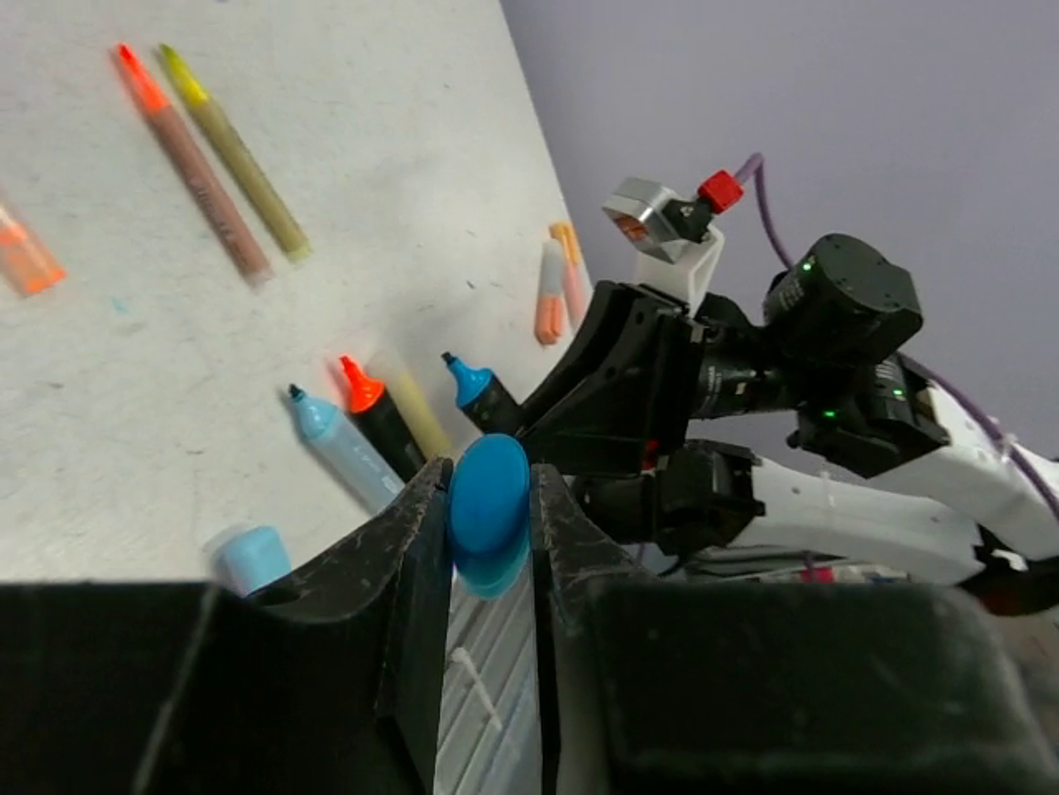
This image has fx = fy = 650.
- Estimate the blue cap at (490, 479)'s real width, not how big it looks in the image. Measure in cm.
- 1.3 centimeters
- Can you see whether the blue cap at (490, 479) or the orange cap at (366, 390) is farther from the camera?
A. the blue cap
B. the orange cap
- B. the orange cap
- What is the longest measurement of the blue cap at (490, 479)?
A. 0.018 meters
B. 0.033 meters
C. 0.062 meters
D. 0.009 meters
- B. 0.033 meters
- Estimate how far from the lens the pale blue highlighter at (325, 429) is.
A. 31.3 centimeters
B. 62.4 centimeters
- A. 31.3 centimeters
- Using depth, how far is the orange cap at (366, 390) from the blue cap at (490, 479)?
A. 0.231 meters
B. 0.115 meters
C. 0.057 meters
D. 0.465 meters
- A. 0.231 meters
